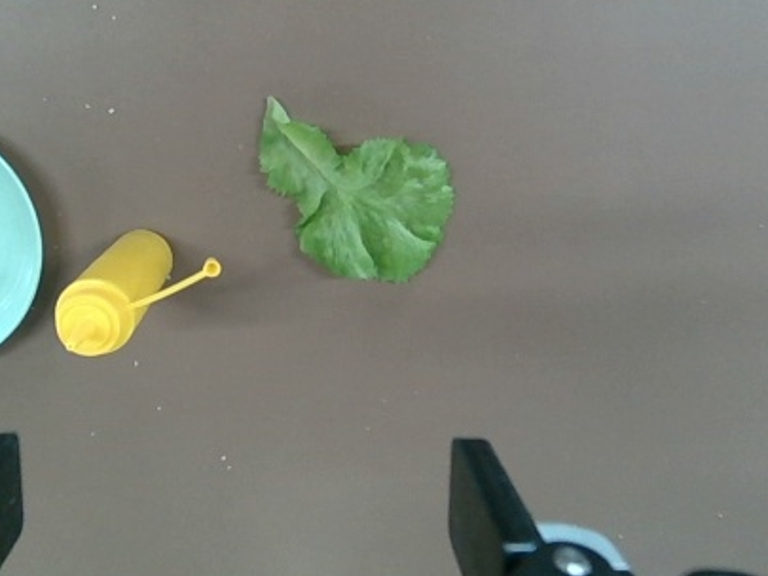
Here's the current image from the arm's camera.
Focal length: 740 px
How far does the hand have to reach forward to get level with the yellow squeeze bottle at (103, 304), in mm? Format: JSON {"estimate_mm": 256}
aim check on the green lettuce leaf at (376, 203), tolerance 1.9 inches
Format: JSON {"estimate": false}
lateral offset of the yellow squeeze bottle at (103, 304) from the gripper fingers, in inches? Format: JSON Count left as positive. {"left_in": 3.7}
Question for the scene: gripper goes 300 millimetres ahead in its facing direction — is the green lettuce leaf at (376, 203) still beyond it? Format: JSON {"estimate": true}
